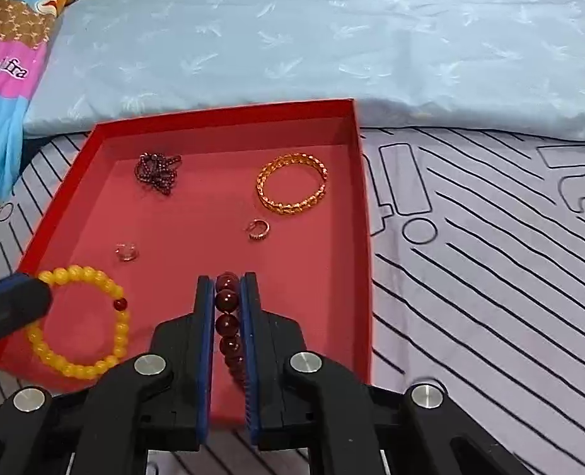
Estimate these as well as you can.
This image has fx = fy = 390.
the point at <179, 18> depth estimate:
0.471 meters
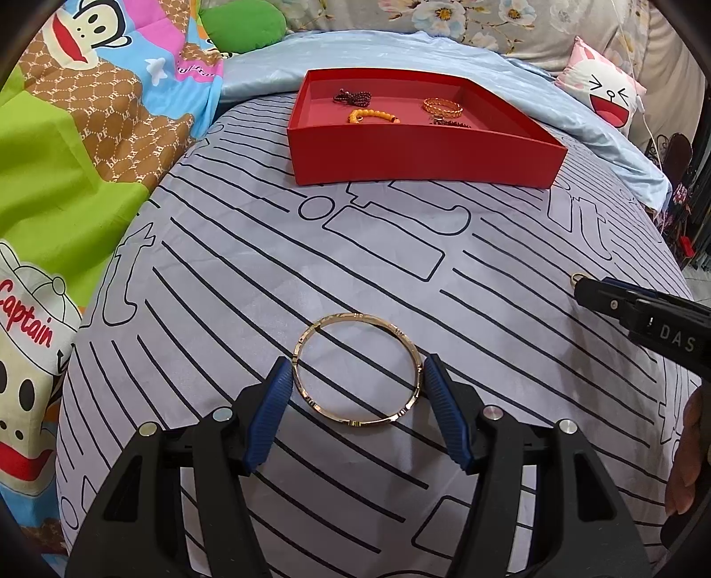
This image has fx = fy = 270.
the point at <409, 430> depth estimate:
0.108 meters
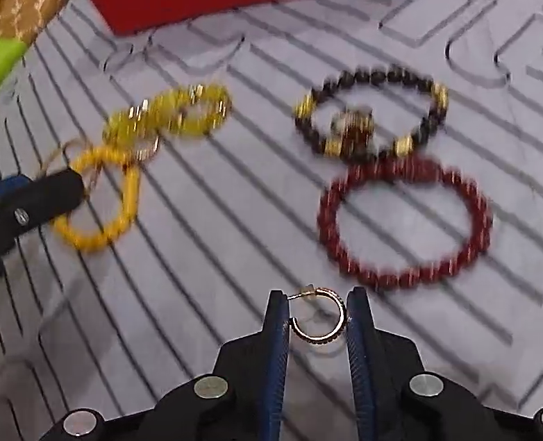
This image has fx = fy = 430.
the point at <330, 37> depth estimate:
0.225 meters
